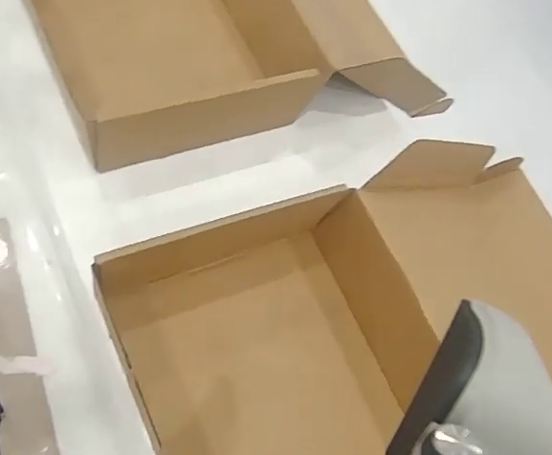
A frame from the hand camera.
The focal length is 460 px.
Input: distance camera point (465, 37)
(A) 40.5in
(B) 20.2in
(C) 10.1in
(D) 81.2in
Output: (D)
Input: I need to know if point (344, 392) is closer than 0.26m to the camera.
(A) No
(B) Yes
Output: (A)
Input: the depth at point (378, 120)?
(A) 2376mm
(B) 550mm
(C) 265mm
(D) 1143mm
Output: (B)
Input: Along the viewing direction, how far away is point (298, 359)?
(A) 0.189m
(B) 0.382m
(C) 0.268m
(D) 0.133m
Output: (B)
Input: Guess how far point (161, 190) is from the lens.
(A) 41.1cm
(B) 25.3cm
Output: (A)
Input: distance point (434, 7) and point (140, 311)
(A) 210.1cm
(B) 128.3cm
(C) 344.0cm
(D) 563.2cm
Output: (A)
